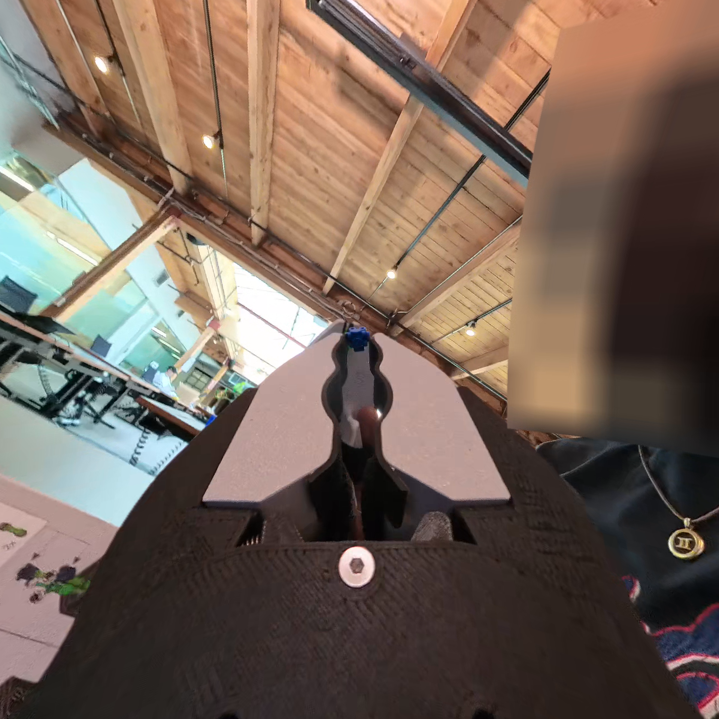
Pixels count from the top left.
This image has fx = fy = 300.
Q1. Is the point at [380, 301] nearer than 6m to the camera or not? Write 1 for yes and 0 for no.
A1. 1

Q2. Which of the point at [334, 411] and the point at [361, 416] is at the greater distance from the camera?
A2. the point at [361, 416]

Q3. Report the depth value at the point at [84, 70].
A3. approx. 3.50m

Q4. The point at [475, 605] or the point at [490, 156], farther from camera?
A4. the point at [490, 156]

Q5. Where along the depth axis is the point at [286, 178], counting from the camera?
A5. approx. 3.47m

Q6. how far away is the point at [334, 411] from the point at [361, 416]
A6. approx. 0.07m

